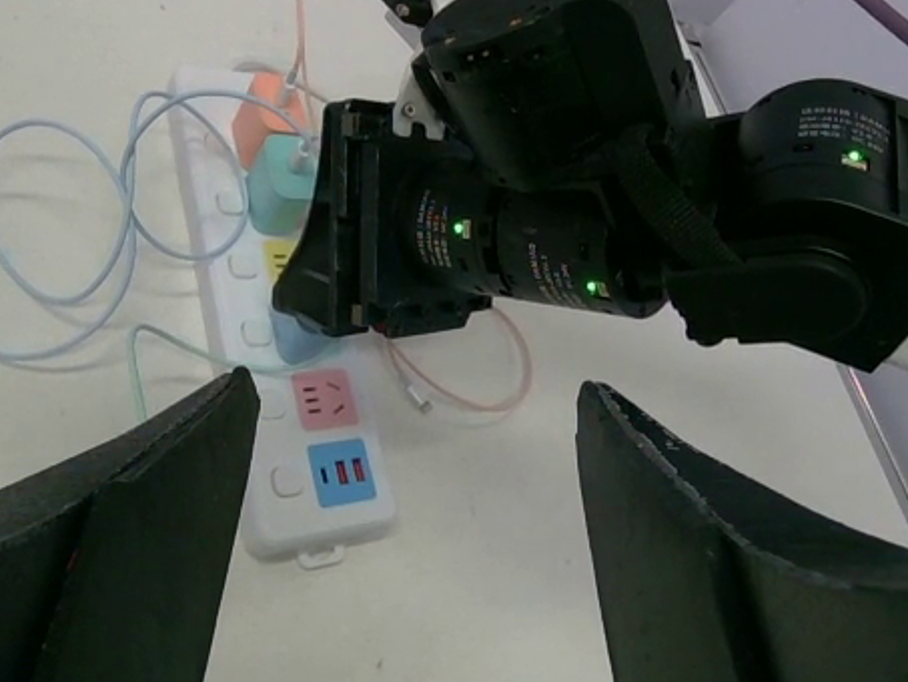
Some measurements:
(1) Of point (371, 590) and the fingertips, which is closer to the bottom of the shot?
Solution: point (371, 590)
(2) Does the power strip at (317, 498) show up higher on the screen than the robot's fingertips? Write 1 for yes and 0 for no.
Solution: 0
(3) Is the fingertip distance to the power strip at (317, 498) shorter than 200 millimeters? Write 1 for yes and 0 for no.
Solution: 0
